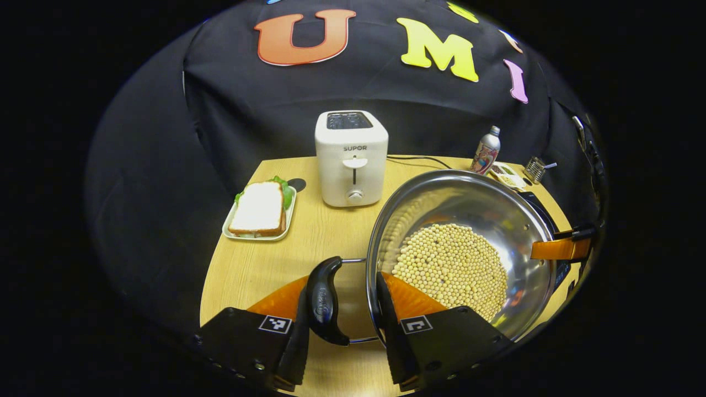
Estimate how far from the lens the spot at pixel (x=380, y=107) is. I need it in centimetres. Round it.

47

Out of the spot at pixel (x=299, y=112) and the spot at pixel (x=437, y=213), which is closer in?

spot at pixel (x=437, y=213)

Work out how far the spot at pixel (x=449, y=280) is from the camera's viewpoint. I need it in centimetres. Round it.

16

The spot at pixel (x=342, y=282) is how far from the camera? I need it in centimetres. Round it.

23

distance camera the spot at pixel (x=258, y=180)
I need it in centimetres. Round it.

40

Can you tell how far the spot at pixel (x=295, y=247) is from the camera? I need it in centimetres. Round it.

27

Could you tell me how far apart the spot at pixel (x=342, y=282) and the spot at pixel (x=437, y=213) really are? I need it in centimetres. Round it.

17

